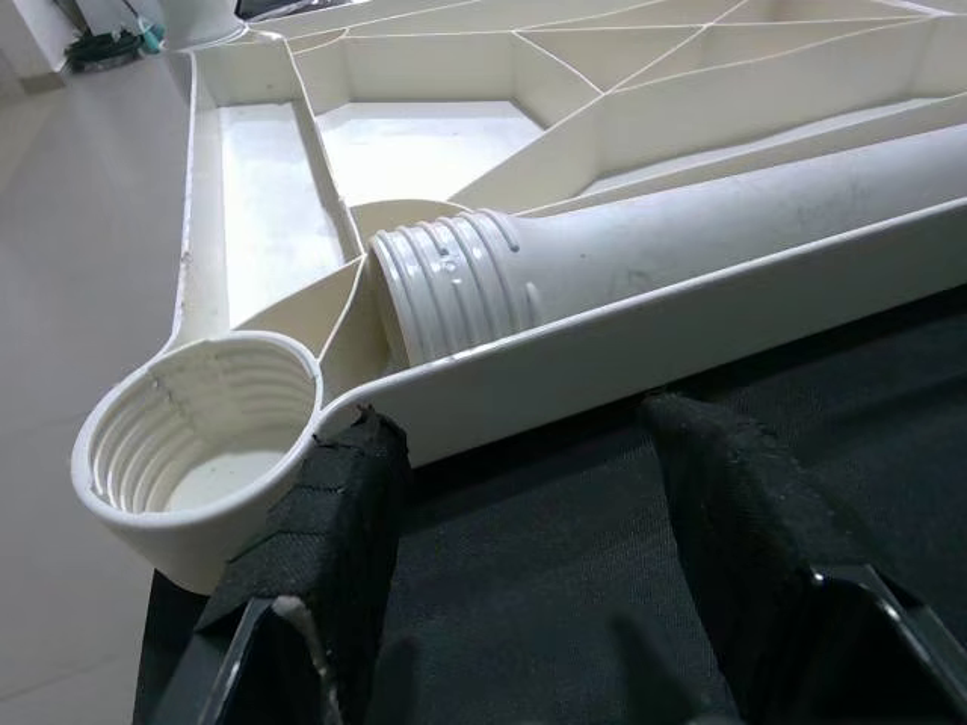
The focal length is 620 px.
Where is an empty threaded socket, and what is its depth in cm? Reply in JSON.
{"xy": [198, 438], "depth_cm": 16.5}
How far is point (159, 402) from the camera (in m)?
0.156
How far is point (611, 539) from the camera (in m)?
0.150
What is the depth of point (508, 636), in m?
0.136
